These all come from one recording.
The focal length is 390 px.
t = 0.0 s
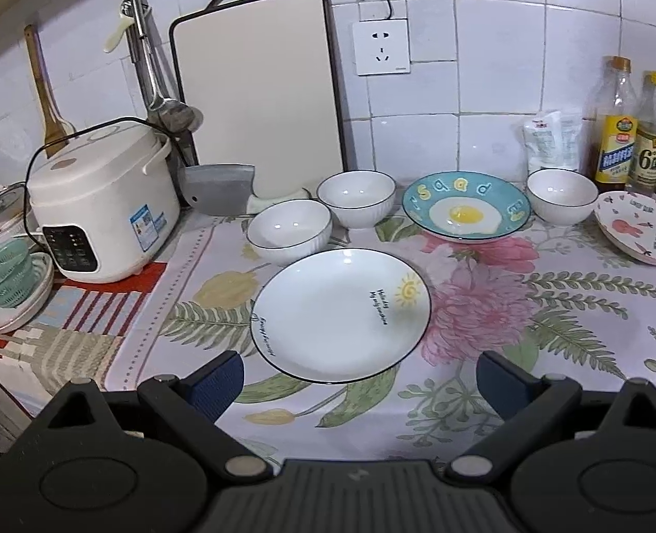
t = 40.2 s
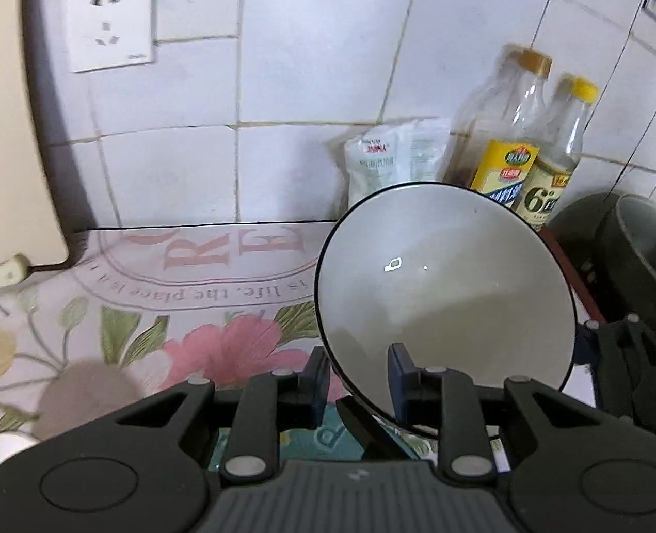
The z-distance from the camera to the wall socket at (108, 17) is two hundred forty-one millimetres.
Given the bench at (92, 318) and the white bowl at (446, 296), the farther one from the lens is the bench.
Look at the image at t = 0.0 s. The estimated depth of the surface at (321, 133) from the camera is six hundred two millimetres.
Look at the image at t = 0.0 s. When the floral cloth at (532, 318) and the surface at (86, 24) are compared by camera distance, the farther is the surface at (86, 24).
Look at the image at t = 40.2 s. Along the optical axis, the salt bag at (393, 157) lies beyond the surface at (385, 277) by two hundred nine millimetres.
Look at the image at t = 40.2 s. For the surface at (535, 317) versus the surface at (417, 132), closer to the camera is the surface at (535, 317).
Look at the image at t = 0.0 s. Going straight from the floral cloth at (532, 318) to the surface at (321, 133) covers four hundred twenty-three millimetres.
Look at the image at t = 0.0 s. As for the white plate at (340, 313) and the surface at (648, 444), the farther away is the white plate at (340, 313).
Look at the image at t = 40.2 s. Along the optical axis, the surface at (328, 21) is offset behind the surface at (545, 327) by one hundred thirty-nine millimetres.
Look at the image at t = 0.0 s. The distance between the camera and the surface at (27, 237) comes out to six hundred twenty-four millimetres.
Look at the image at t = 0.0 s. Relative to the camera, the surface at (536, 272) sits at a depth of four hundred fifty-six millimetres.
